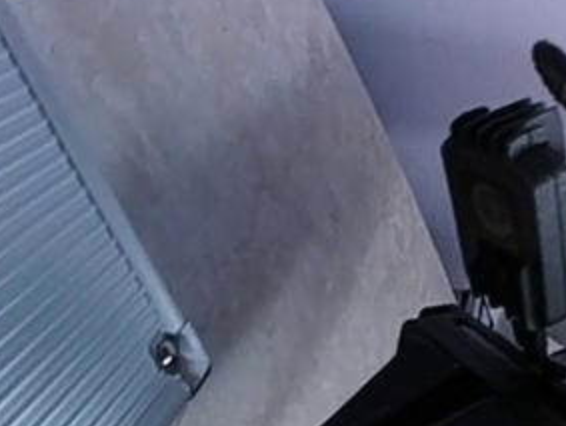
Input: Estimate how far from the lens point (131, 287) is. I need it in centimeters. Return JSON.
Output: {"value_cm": 17.6}
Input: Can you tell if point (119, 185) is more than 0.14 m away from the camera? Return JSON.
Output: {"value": true}
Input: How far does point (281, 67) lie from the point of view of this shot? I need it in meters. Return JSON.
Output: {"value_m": 0.450}
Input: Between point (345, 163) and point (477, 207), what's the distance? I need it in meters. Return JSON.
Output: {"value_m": 0.319}
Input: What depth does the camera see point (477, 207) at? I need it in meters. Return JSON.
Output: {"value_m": 0.174}
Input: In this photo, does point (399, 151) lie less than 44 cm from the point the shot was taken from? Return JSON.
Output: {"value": false}
